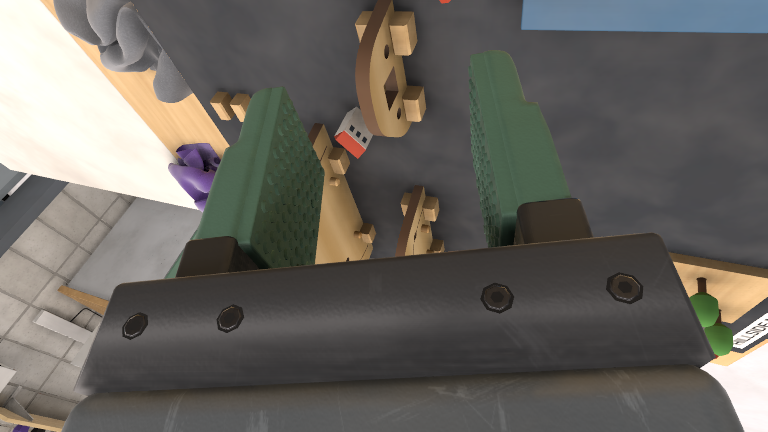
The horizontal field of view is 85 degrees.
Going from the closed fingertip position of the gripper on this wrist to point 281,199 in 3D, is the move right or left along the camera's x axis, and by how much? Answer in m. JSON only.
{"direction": "left", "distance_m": 0.027}

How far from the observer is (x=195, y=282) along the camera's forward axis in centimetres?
7.5

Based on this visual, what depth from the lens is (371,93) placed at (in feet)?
0.813

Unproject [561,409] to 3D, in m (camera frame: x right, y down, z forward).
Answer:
(0.022, 0.024, 0.052)

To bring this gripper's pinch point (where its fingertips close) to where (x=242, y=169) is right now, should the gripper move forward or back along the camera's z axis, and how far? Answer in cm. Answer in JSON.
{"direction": "back", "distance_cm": 2.9}

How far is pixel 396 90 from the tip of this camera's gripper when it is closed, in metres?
0.172

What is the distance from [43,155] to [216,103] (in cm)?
74.9

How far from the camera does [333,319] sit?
66 millimetres

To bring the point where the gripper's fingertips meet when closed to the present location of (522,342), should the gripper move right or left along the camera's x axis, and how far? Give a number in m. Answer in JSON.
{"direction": "right", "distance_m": 0.018}

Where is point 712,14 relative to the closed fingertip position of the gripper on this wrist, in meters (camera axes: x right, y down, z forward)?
(0.146, -0.061, 0.058)

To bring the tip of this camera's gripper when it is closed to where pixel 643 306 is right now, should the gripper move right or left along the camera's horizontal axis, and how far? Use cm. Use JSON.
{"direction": "right", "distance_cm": 3.5}

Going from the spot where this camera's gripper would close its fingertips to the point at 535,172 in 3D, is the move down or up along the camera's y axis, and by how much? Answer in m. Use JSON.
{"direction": "down", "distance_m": 0.020}

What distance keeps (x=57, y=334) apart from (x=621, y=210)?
320.2cm

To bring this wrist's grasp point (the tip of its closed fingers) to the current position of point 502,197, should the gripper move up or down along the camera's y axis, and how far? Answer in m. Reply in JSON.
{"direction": "down", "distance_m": 0.025}

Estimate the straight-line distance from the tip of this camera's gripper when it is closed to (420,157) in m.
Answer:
0.240

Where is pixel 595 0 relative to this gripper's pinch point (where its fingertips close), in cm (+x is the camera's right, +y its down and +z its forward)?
(9.9, -7.3, 6.9)

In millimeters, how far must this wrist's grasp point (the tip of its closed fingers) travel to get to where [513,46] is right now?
163

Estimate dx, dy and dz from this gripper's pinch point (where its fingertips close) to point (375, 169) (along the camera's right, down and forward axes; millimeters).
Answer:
(-9, -16, 273)

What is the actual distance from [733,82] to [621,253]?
238mm

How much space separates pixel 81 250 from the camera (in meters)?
2.606
